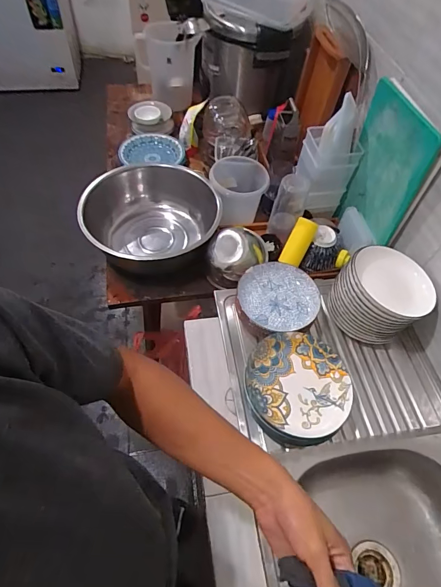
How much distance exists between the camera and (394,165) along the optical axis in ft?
2.966

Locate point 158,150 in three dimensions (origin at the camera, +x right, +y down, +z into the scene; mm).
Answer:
(-218, -505, 1278)

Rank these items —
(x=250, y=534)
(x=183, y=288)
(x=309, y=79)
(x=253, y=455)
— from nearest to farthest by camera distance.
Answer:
1. (x=253, y=455)
2. (x=250, y=534)
3. (x=183, y=288)
4. (x=309, y=79)

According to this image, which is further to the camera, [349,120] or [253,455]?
[349,120]

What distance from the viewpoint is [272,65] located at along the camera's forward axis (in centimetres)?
124.1

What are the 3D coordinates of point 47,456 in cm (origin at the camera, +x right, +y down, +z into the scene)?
(-13.3, 12.6, 27.9)

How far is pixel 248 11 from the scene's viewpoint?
3.733ft

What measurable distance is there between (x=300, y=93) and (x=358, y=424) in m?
1.025

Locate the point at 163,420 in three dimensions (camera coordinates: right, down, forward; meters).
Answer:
(-0.070, 0.157, 0.446)

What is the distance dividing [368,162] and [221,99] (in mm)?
530

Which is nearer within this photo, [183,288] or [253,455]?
[253,455]

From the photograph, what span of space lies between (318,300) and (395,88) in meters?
0.507

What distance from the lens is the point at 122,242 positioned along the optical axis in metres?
1.050

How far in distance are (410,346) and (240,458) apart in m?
0.649

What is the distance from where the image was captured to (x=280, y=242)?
1.029 meters

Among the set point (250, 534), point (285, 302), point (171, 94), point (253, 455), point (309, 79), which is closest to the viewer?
point (253, 455)

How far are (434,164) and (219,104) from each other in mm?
729

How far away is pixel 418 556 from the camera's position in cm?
76.5

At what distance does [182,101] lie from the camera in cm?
140.4

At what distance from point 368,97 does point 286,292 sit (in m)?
0.628

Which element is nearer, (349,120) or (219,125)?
(349,120)

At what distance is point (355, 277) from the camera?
79.5 cm

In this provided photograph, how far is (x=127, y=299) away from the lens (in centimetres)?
97.2
